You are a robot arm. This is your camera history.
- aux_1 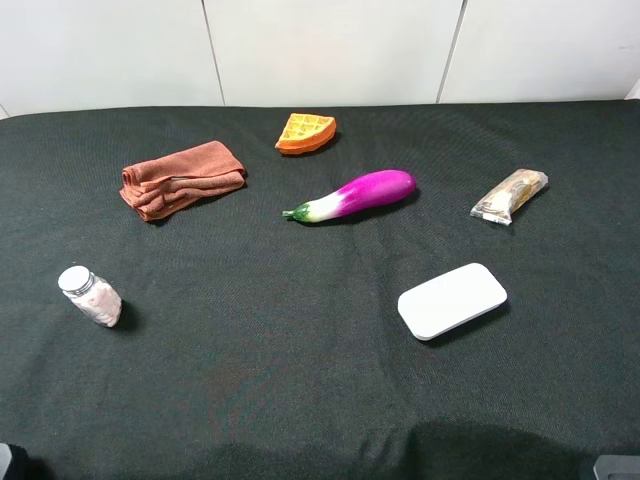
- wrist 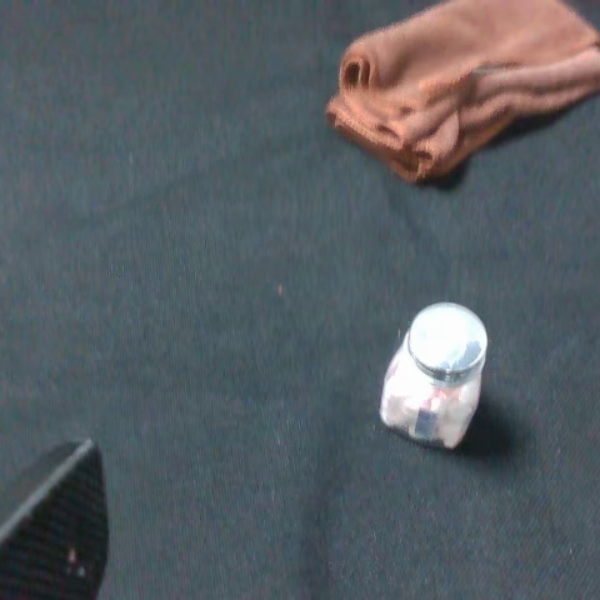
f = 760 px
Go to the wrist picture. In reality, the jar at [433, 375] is 4 cm wide.
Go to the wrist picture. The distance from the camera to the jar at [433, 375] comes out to 30 cm.
